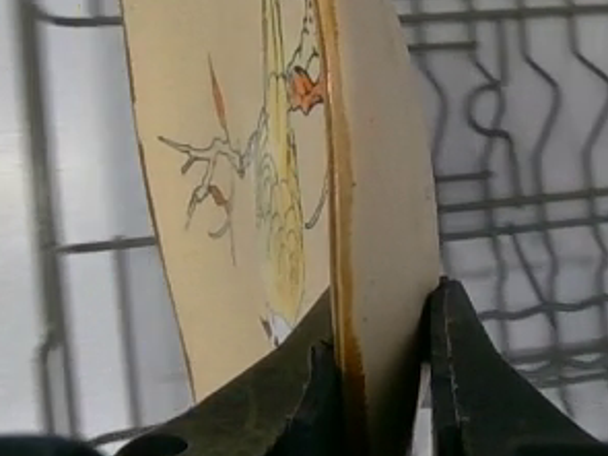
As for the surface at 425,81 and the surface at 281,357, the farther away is the surface at 425,81.
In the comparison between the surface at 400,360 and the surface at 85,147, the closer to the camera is the surface at 400,360.
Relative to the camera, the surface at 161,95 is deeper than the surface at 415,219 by 124 millimetres.
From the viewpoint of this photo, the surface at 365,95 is 115 millimetres away.
